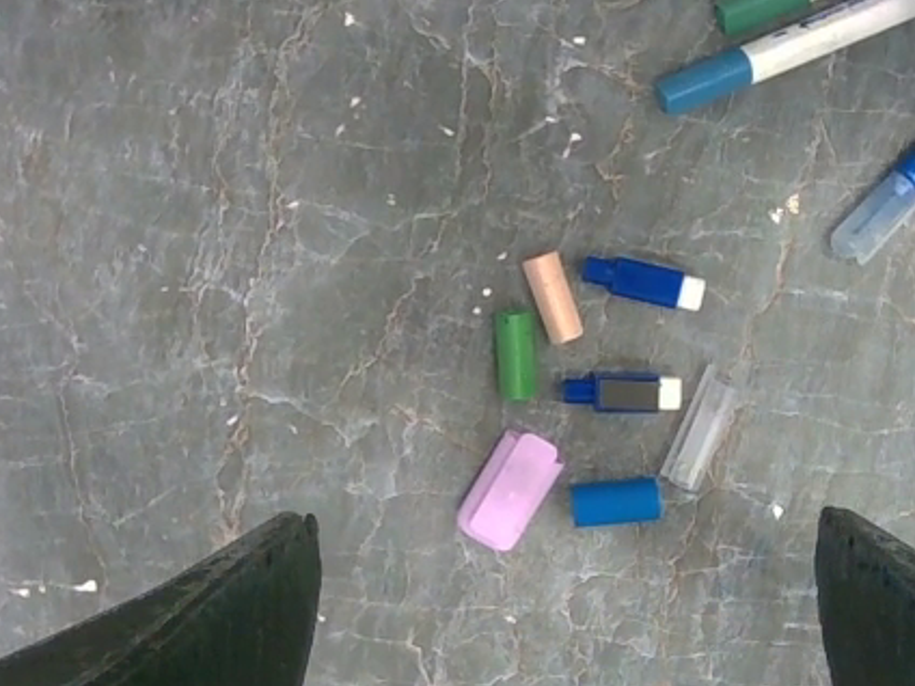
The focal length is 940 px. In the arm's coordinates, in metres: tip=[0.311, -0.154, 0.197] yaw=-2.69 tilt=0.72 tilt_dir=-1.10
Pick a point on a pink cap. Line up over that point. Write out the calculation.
Pink cap: at (519, 473)
Spot straight below the gripper: (578, 382)
Error right in the picture ~ -0.021 m
Error up in the picture ~ -0.030 m
Picture right, in the arm's axes = (cos(yaw), sin(yaw)) = (cos(-2.69), sin(-2.69)) = (-0.900, -0.436)
Picture up, in the arm's axes = (-sin(yaw), cos(yaw)) = (0.436, -0.900)
Move = error right * picture right + error up * picture up = -0.021 * (-0.900, -0.436) + (-0.030) * (0.436, -0.900) = (0.006, 0.036) m
New position = tip + move = (0.311, -0.154) + (0.006, 0.036) = (0.317, -0.118) m
Distance to move = sqrt(0.006**2 + 0.036**2) = 0.036 m
Lined up before moving (within 0.02 m)? 0.036 >= 0.02, so no
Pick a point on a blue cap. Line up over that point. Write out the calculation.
Blue cap: at (717, 74)
Spot straight below the gripper: (578, 382)
Error right in the picture ~ 0.046 m
Error up in the picture ~ 0.102 m
Picture right, in the arm's axes = (cos(yaw), sin(yaw)) = (cos(-2.69), sin(-2.69)) = (-0.900, -0.436)
Picture up, in the arm's axes = (-sin(yaw), cos(yaw)) = (0.436, -0.900)
Move = error right * picture right + error up * picture up = 0.046 * (-0.900, -0.436) + 0.102 * (0.436, -0.900) = (0.003, -0.112) m
New position = tip + move = (0.311, -0.154) + (0.003, -0.112) = (0.314, -0.266) m
Distance to move = sqrt(0.003**2 + (-0.112)**2) = 0.112 m
Lined up before moving (within 0.02 m)? 0.112 >= 0.02, so no
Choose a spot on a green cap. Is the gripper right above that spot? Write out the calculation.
Green cap: at (754, 5)
Spot straight below the gripper: (578, 382)
Error right in the picture ~ 0.057 m
Error up in the picture ~ 0.124 m
Picture right, in the arm's axes = (cos(yaw), sin(yaw)) = (cos(-2.69), sin(-2.69)) = (-0.900, -0.436)
Picture up, in the arm's axes = (-sin(yaw), cos(yaw)) = (0.436, -0.900)
Move = error right * picture right + error up * picture up = 0.057 * (-0.900, -0.436) + 0.124 * (0.436, -0.900) = (0.003, -0.136) m
New position = tip + move = (0.311, -0.154) + (0.003, -0.136) = (0.314, -0.290) m
Distance to move = sqrt(0.003**2 + (-0.136)**2) = 0.136 m
Lined up (within 0.02 m)? 0.136 >= 0.02, so no
